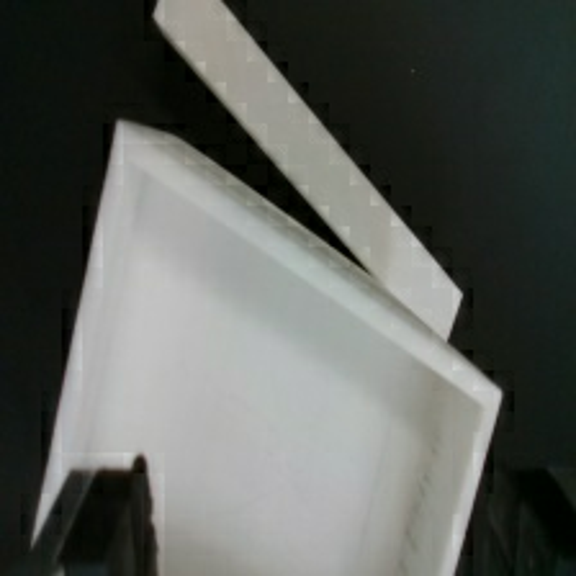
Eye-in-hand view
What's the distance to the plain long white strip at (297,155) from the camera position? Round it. 20 cm.
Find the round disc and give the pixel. I'd need a view that shows the round disc, and this one doesn't.
